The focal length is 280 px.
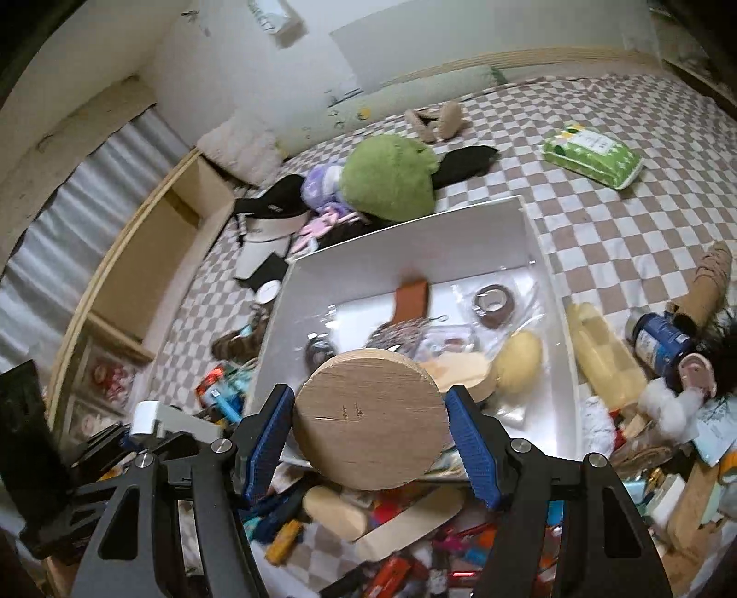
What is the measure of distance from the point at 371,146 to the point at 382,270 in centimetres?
21.0

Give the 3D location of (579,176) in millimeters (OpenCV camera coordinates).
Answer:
(340, -230, 330)

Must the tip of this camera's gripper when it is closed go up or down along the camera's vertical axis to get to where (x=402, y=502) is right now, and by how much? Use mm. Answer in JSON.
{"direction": "down", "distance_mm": 140}

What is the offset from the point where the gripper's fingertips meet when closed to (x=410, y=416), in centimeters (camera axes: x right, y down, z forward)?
(1.3, 0.0, -3.0)

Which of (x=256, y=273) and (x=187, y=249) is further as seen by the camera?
(x=187, y=249)

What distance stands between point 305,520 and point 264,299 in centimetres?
32.6

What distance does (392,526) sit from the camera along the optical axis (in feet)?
0.690

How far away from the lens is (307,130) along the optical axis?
0.873 meters

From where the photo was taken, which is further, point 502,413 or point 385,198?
point 385,198

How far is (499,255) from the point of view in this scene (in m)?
0.300

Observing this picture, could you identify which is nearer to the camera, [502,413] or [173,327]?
[502,413]

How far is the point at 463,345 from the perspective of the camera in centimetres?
27.3

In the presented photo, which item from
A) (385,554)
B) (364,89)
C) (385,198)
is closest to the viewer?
(385,554)

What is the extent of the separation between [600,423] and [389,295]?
29.7 centimetres

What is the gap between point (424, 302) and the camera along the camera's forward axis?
33.5 cm

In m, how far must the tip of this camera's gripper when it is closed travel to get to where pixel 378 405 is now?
0.030

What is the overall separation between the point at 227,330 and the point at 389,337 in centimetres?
39.8

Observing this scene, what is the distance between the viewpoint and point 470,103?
0.605 metres

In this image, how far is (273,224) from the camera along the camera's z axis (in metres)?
0.548

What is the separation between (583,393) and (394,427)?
22.5cm

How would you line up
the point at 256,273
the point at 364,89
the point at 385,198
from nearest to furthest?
1. the point at 385,198
2. the point at 256,273
3. the point at 364,89

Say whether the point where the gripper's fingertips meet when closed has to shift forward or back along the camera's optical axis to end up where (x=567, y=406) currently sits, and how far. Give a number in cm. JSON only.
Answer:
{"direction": "forward", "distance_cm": 2.6}

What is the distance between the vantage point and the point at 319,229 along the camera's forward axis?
1.784ft

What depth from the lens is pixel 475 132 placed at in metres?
0.521

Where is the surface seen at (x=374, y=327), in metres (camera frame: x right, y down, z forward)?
(0.004, 0.014, 0.371)

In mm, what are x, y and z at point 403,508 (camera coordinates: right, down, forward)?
(31, 180, 223)

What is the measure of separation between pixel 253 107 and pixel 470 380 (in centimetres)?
121.4
